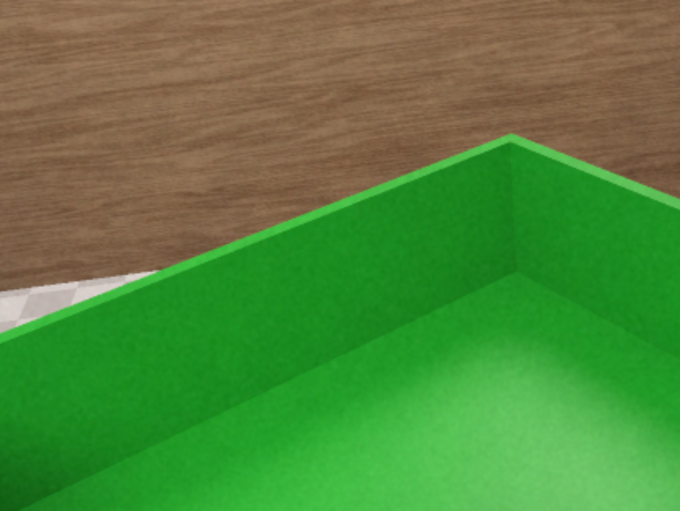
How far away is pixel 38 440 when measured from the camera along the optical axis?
0.395 meters

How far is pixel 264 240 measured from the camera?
0.419 m

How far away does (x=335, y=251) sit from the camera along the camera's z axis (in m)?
0.442

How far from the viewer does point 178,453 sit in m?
0.419

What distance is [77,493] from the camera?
1.331 feet

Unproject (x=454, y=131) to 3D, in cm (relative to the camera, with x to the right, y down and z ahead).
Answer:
(9.4, -10.2, 81.9)

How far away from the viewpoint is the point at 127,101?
0.795m

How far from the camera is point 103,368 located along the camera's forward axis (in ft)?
1.311

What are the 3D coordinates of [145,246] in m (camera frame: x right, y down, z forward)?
(-0.162, -0.007, 0.856)

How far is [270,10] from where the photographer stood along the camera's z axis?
2.512 ft

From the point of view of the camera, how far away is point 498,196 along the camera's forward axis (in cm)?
48.5

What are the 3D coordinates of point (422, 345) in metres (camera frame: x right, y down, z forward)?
(0.038, 0.042, 0.463)
